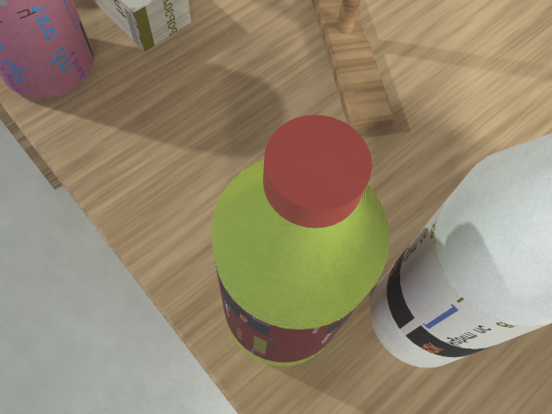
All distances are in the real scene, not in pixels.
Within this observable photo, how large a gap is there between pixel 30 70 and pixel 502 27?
0.338 m

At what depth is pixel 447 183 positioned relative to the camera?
33.9cm

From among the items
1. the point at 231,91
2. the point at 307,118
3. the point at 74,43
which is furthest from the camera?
the point at 231,91

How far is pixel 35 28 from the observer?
29.4 centimetres

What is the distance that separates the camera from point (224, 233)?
0.591 ft

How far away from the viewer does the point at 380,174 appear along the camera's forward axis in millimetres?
339

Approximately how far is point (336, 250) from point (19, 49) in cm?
24.3

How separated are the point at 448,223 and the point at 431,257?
0.82 inches

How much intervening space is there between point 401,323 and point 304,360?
0.194 feet

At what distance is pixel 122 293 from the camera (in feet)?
4.031

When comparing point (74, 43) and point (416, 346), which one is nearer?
point (416, 346)

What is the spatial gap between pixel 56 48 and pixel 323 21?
0.599ft

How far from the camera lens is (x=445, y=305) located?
0.203 metres

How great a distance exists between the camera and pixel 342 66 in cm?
35.9

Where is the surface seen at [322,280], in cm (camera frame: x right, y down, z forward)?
(1.5, 2.4, 16.8)

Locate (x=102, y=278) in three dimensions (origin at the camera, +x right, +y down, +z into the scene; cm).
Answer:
(-41.6, 17.0, 124.2)

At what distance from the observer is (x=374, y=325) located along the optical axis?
0.294 m

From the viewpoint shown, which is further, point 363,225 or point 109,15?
point 109,15

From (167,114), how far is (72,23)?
79 millimetres

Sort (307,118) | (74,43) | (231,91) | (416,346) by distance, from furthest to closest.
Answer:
(231,91)
(74,43)
(416,346)
(307,118)

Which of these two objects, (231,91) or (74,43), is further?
(231,91)

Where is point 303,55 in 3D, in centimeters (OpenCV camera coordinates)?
(2.0, -11.0, 37.7)

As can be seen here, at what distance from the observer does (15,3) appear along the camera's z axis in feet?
0.903
